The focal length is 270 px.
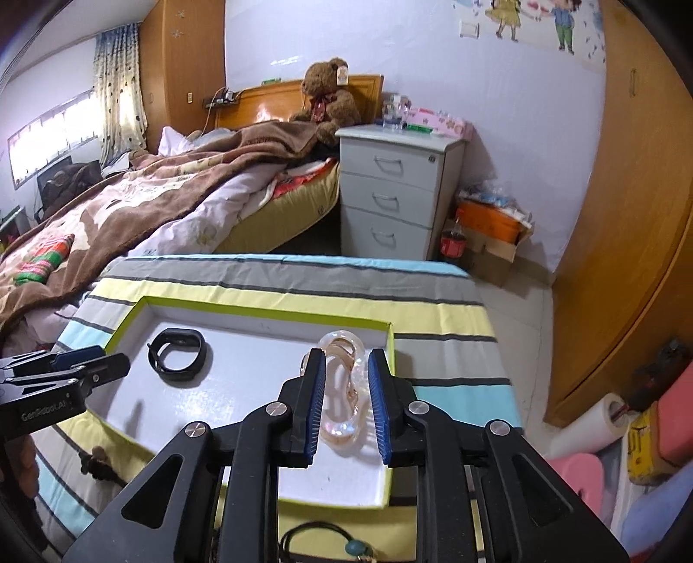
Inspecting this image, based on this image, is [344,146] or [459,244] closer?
[344,146]

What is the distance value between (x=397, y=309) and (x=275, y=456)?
0.762 feet

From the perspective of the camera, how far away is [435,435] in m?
0.06

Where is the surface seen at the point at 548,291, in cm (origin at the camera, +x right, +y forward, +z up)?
(102.1, 105.4, -0.1)

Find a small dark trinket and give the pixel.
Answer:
[100,466]

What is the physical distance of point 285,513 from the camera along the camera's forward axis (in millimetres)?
131

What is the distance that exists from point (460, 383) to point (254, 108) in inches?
77.54

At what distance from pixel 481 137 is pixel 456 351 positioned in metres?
1.16

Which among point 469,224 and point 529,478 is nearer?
point 529,478

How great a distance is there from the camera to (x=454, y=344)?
24.4cm

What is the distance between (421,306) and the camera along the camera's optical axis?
283 mm

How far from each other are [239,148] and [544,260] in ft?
4.88

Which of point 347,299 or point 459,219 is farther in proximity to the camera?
point 459,219

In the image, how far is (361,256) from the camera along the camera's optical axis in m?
1.13

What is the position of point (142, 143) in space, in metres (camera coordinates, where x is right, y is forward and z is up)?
(-1.930, 1.694, 1.411)

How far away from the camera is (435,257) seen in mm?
1058

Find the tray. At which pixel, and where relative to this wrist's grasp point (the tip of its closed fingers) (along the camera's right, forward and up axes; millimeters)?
(126, 322), offset (-238, 88, 2)

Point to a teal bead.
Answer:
(357, 548)

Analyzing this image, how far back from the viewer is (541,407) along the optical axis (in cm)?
63.3

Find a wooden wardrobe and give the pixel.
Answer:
(628, 216)

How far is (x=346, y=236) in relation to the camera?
111.3 centimetres
